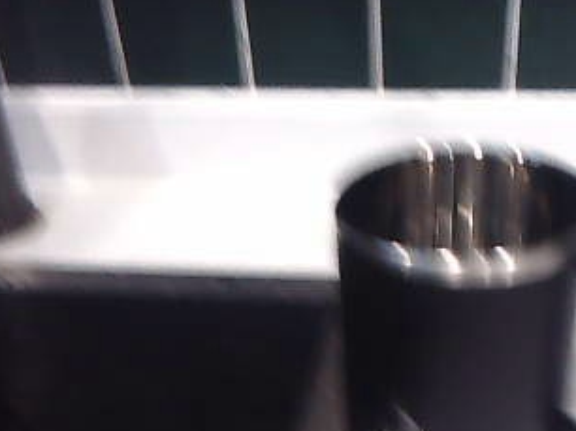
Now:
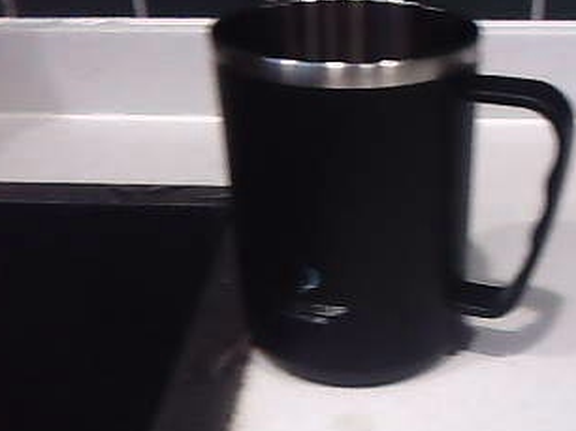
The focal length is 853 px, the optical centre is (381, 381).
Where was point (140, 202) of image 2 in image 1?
[245, 294]
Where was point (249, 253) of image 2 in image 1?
[354, 397]
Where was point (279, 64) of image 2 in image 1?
[395, 253]
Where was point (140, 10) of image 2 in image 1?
[247, 83]
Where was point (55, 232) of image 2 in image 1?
[165, 319]
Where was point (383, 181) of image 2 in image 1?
[489, 352]
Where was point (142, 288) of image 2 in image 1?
[244, 372]
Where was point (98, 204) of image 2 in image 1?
[206, 295]
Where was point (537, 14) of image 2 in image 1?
out of view
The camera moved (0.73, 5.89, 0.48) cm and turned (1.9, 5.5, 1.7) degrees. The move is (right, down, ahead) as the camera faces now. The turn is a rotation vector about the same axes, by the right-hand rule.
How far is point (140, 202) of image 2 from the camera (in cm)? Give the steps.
Match in image 1: (245, 294)
Lens distortion: small
Without the rotation = (245, 294) rotated by (-1.9, -5.5, -1.7) degrees = (158, 326)
Disparity in y = 326 − 202 = 124 px
Pixels from centre = 326 − 381 = -55 px
Depth = (focal length × move down − pixels from centre × move ahead) / disparity = (853 × 5.89 − (-55) × 0.48) / 124 = (5024.17 − (-26.4)) / 124 = 5050.57 / 124 = 40.7 cm
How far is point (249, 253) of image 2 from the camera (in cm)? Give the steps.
Match in image 1: (354, 397)
Lens distortion: small
Without the rotation = (354, 397) rotated by (-1.9, -5.5, -1.7) degrees = (272, 428)
Disparity in y = 428 − 253 = 175 px
Pixels from centre = 428 − 381 = 47 px
Depth = (focal length × move down − pixels from centre × move ahead) / disparity = (853 × 5.89 − 47 × 0.48) / 175 = (5024.17 − 22.56) / 175 = 5001.61 / 175 = 28.6 cm
